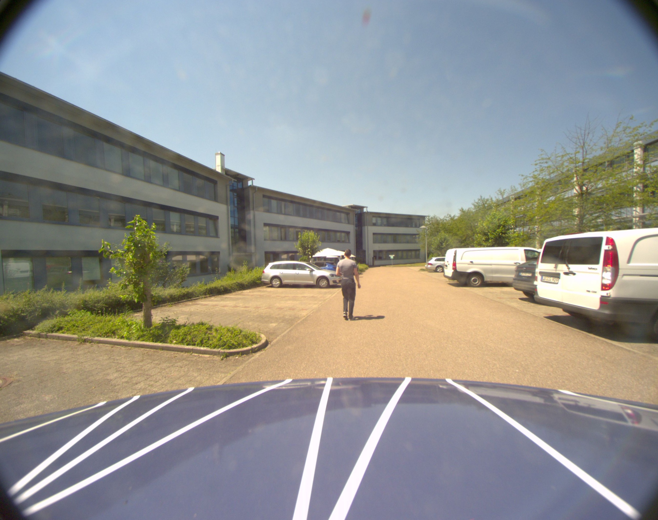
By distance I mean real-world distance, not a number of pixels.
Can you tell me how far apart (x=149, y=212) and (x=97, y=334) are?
540 inches

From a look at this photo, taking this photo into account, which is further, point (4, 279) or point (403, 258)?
point (403, 258)

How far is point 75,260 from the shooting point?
11.6 metres

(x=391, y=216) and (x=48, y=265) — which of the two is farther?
(x=391, y=216)

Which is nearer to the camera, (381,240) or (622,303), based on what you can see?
(622,303)

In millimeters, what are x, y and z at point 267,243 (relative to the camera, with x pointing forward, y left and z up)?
(26452, 7185, 2145)

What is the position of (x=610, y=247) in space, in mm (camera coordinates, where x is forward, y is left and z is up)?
(3819, -4623, 245)

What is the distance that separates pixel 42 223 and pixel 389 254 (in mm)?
42485

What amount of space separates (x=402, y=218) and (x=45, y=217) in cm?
4558

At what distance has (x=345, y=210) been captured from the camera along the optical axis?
125 ft

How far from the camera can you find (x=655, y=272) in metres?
3.60

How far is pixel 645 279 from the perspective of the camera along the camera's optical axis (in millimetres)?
3597

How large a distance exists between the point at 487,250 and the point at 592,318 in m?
7.50

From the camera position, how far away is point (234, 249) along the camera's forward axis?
79.8 ft

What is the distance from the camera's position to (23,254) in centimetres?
990

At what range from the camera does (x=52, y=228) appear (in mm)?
10779

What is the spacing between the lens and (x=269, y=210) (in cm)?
2681

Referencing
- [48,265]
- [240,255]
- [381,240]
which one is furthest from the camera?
[381,240]

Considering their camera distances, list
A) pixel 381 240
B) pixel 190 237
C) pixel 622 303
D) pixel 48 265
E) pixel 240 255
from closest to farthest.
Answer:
pixel 622 303 < pixel 48 265 < pixel 190 237 < pixel 240 255 < pixel 381 240

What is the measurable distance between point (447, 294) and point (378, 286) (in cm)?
421

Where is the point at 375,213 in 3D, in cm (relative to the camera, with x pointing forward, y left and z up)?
(4308, -833, 911)

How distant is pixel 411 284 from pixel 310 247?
6.54 metres

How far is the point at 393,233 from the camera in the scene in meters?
45.1
